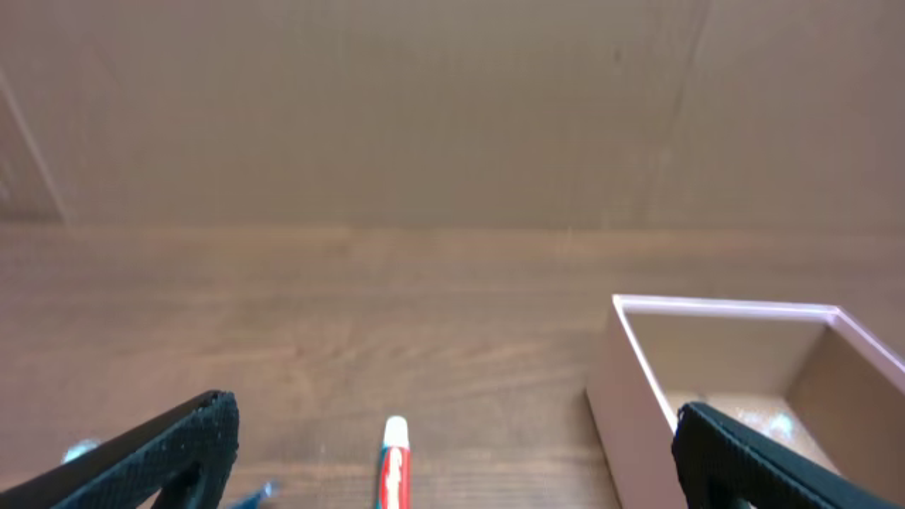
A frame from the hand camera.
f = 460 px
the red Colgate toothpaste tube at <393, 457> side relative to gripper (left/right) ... Left.
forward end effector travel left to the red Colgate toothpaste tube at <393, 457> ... 15.3cm.
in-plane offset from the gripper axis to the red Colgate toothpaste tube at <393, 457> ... Left: 4.1cm, down: 19.3cm.
